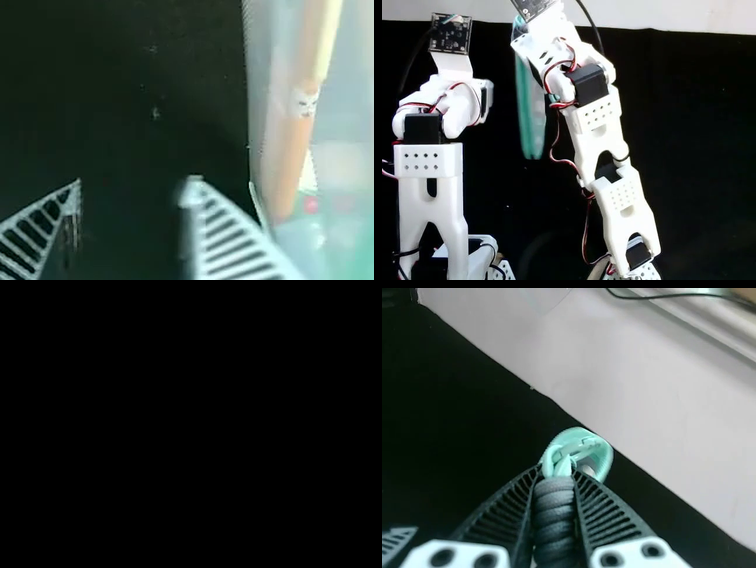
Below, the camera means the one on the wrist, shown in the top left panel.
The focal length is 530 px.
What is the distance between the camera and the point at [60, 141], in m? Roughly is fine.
Measured from the camera, the point at [60, 141] is 0.34 m away.
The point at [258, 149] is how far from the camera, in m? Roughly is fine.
Looking through the camera, the point at [258, 149] is about 0.33 m away.
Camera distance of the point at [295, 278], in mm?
The point at [295, 278] has a depth from the camera of 102 mm.
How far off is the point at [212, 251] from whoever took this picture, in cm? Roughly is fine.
The camera is separated from the point at [212, 251] by 11 cm.
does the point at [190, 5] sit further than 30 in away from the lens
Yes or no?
no
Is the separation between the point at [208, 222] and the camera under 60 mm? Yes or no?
no
